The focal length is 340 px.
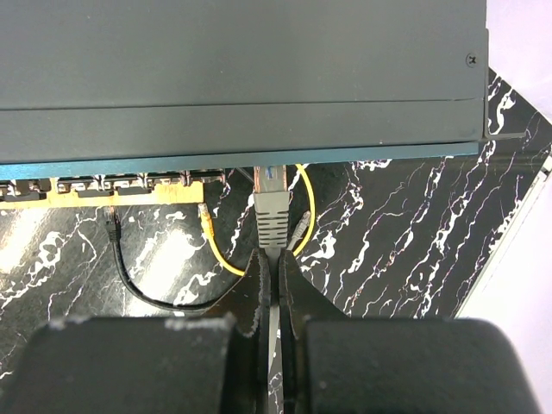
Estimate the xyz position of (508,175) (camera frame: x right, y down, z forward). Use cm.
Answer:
(36.6, -5.6, 53.4)

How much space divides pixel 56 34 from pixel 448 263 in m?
0.56

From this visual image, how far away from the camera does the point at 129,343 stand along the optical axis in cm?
3.3

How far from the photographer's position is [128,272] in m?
0.42

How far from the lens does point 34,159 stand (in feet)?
0.33

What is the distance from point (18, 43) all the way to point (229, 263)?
369mm

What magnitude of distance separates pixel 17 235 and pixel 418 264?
0.54m

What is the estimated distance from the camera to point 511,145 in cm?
52.9

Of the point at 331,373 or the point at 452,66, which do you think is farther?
the point at 452,66

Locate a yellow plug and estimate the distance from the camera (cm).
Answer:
(207, 227), 42.5 cm

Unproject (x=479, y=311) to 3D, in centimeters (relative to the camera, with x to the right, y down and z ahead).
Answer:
(33.6, 16.9, 56.0)

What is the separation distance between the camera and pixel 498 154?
525 mm

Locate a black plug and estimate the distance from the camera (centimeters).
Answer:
[111, 227], 39.9 centimeters

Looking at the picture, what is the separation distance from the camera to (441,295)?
53.4 centimetres

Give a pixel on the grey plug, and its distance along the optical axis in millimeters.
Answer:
(272, 216), 129 millimeters

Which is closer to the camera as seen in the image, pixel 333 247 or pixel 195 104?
pixel 195 104

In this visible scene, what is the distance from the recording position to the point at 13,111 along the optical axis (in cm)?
9.9

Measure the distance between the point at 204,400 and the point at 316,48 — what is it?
0.369 ft

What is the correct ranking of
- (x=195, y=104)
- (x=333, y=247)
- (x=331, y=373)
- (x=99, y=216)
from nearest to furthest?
(x=331, y=373), (x=195, y=104), (x=99, y=216), (x=333, y=247)

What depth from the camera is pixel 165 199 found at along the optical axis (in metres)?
0.41
